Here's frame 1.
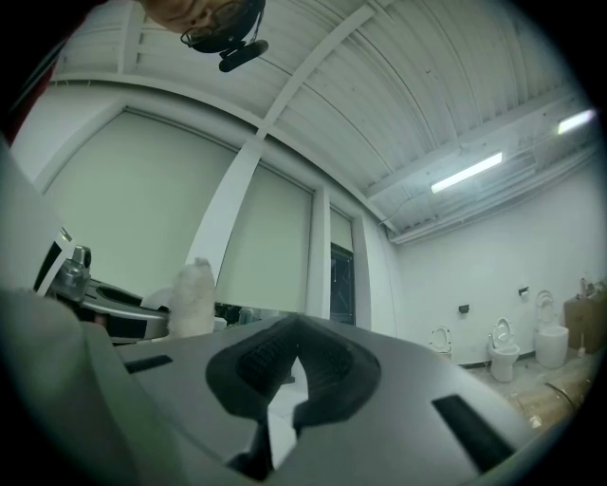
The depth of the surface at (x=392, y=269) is 2297 mm.
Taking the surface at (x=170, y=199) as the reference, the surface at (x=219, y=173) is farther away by 303 mm.
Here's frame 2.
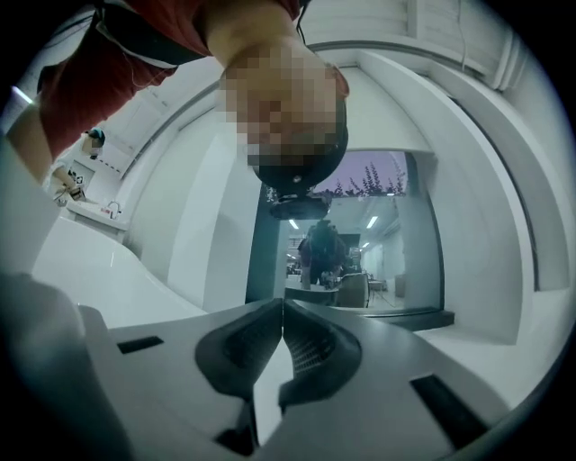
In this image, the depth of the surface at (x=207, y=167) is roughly 460 mm.
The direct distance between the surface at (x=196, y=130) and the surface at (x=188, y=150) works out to 416 mm.
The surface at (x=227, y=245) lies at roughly 401 mm from the camera.
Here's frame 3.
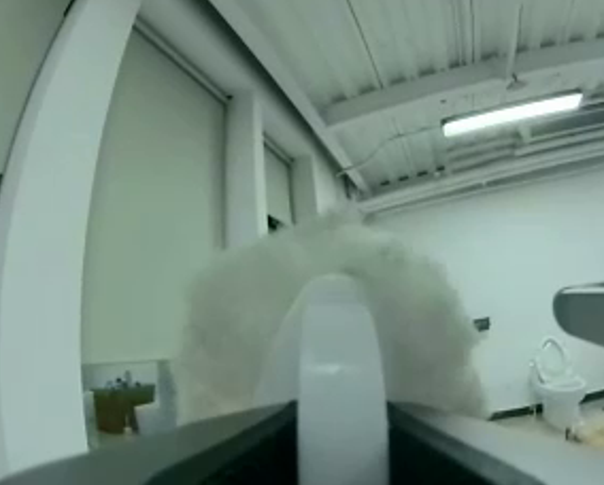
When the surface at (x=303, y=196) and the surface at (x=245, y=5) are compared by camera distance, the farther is the surface at (x=303, y=196).
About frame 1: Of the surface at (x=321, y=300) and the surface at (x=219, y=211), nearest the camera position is the surface at (x=219, y=211).
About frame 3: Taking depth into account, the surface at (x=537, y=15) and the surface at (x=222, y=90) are 2091 mm apart.
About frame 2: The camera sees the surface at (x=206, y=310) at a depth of 301 mm.
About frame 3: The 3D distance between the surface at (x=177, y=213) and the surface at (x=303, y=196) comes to 1279 mm.
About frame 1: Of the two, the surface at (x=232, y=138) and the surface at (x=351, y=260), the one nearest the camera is the surface at (x=232, y=138).
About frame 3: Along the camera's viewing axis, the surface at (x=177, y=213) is 1328 mm out.
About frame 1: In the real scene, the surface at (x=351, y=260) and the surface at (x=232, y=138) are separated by 2081 mm, point to point.
